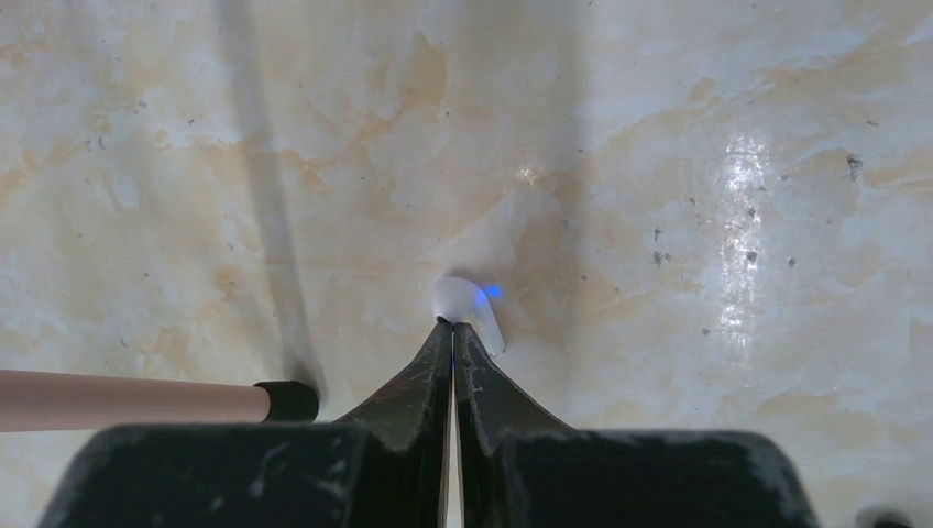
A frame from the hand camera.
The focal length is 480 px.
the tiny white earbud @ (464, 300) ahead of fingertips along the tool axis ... 14 mm
